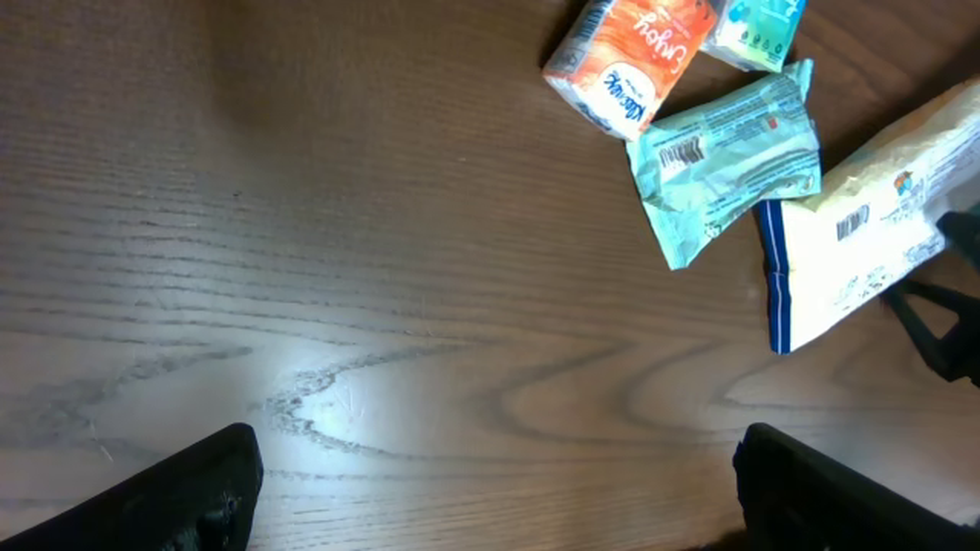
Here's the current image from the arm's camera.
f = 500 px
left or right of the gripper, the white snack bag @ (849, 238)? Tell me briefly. My answer: right.
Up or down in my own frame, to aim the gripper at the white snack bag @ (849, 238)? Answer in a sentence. For pointing at the white snack bag @ (849, 238), the required vertical shift in the gripper's frame is down.
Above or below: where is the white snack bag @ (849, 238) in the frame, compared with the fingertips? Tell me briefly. The white snack bag @ (849, 238) appears above the fingertips in the frame.
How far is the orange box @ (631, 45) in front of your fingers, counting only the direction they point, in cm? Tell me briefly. About 17.0 cm.
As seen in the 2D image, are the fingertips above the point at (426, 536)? Yes.
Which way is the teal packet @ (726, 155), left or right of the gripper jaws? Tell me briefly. The teal packet @ (726, 155)? right.
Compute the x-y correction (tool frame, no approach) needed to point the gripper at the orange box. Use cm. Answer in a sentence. Translate 6.1 cm to the right and 6.8 cm up.
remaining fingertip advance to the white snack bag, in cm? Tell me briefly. The white snack bag: 22.2 cm.
